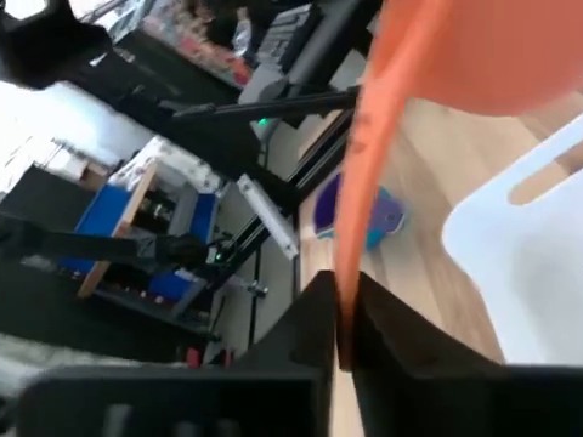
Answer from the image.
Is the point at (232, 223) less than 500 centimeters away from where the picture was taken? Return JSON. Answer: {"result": true}
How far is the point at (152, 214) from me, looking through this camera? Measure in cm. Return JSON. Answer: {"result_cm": 264.9}
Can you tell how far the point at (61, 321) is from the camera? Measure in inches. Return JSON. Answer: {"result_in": 90.6}
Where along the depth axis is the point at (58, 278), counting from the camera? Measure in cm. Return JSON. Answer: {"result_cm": 250.9}
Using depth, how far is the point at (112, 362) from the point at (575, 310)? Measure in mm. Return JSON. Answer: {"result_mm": 2469}
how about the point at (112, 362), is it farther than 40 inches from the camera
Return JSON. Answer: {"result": true}
